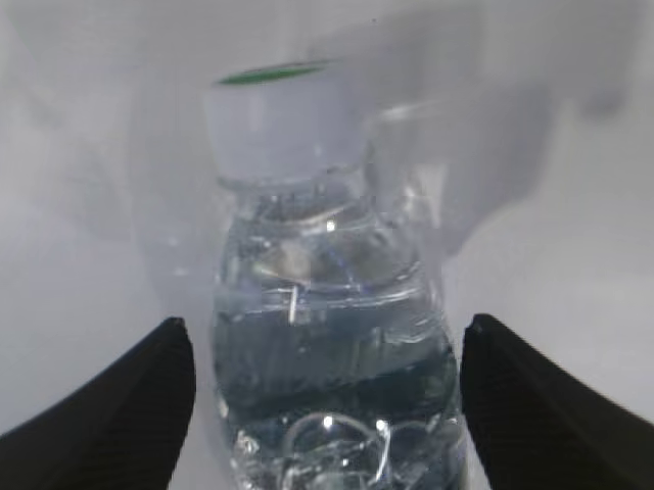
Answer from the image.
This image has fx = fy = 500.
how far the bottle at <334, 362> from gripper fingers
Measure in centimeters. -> 2.5 centimeters
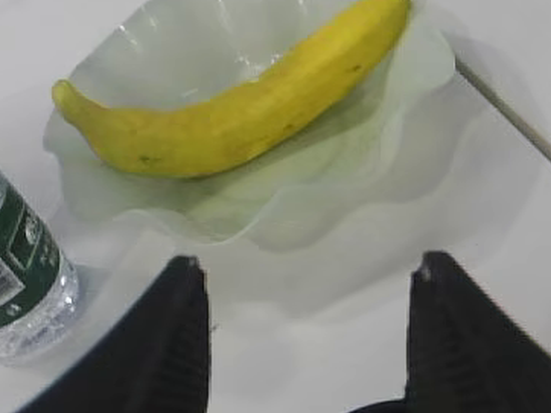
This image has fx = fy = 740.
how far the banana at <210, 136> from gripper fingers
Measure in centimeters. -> 29.0 centimeters
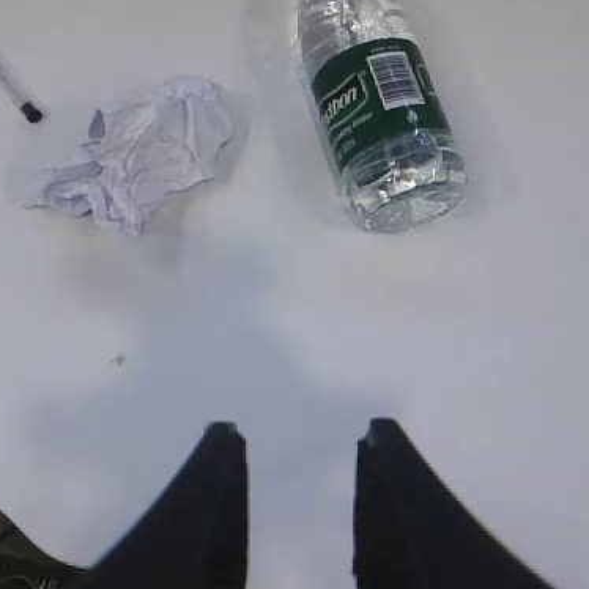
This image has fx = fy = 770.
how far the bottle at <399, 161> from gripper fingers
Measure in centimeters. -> 26.8 centimeters
